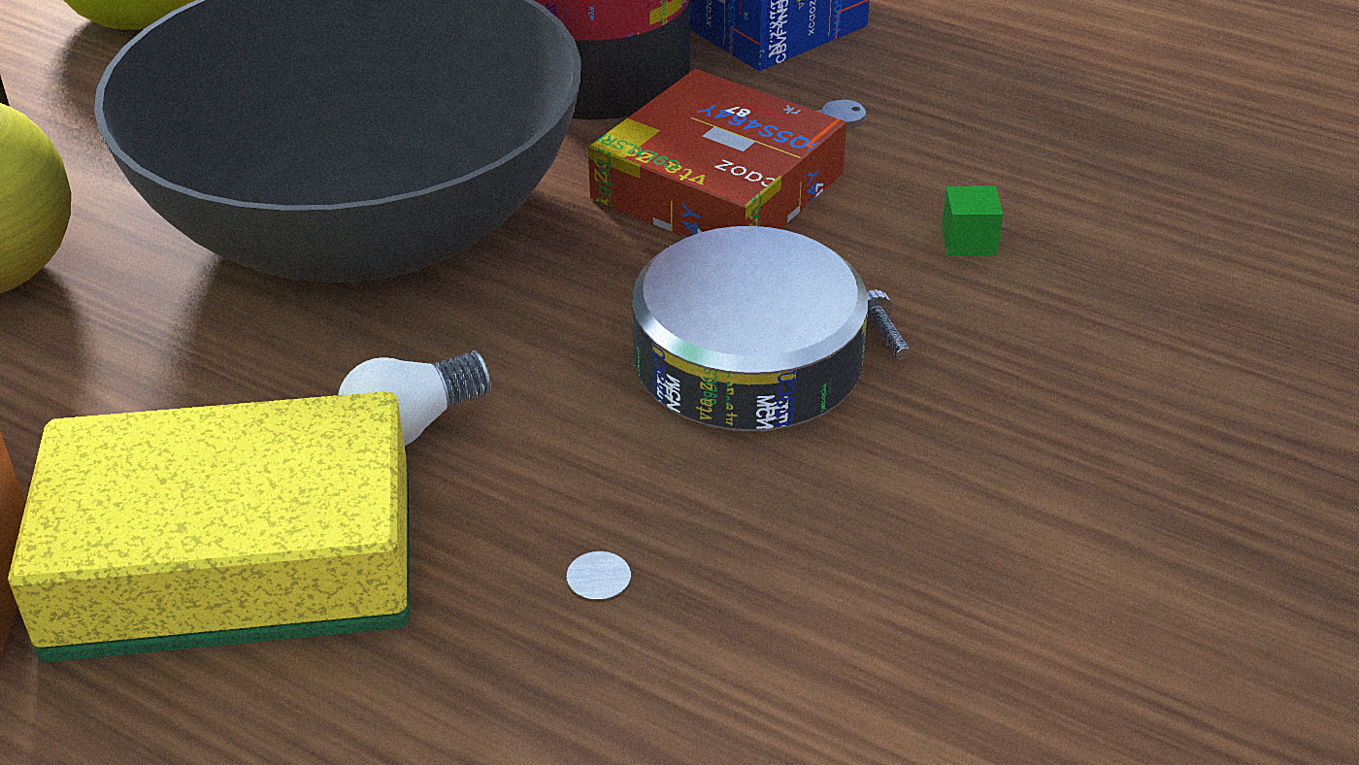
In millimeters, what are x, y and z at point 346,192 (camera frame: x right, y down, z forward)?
(-140, -80, 705)

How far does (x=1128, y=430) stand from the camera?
596 mm

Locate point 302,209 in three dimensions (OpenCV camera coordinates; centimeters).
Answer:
(-13.1, -6.0, 58.3)

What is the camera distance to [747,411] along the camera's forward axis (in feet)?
1.915

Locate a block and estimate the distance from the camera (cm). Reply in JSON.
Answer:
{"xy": [972, 220], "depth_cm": 66.5}

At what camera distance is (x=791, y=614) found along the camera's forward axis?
53.0 cm

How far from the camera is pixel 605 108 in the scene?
752 mm

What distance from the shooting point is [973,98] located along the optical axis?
769mm

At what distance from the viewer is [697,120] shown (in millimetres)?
704

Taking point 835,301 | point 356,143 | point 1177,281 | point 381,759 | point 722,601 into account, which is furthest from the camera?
point 356,143

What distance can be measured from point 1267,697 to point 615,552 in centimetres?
20.7

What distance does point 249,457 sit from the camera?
53.1cm

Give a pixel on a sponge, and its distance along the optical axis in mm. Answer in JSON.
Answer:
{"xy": [215, 527], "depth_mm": 508}

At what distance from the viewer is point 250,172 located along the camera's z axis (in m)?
0.707

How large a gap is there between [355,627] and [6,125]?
0.825ft

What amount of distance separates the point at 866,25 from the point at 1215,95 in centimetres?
16.8

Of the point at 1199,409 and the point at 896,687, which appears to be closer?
the point at 896,687

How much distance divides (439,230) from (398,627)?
15.7cm

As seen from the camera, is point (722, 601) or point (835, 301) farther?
point (835, 301)
